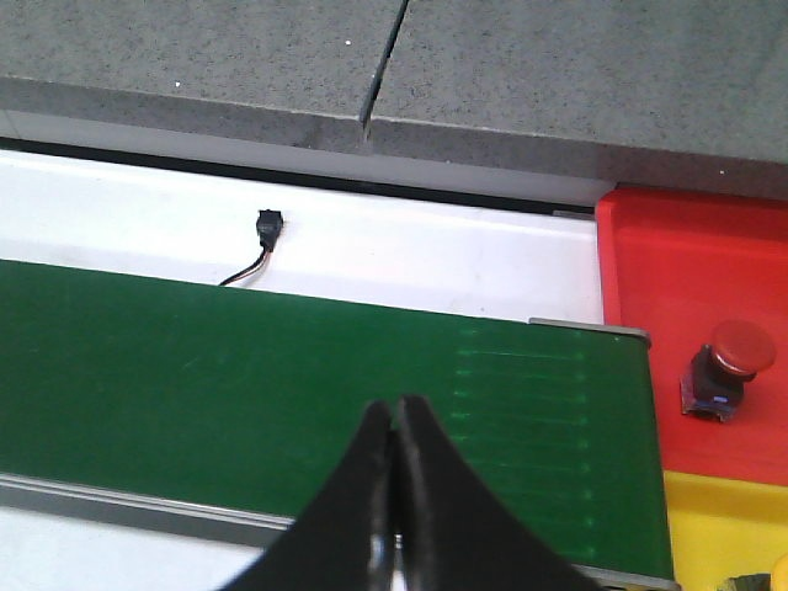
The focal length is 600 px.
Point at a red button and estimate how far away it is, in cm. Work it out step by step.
Location: (743, 345)
Endpoints: (735, 321), (752, 373)
Apparent span = √((752 - 735)² + (373 - 321)²) = 55 px
True span ≈ 3.4 cm
Depth = focal length · true span / apparent span = 600 · 3.4 / 55 = 37.1 cm
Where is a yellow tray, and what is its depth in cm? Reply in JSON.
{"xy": [729, 523], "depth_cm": 37.6}
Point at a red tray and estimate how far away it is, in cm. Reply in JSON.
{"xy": [691, 261], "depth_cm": 50.4}
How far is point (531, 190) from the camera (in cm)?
53.4
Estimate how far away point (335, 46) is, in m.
0.552
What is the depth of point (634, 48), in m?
0.541
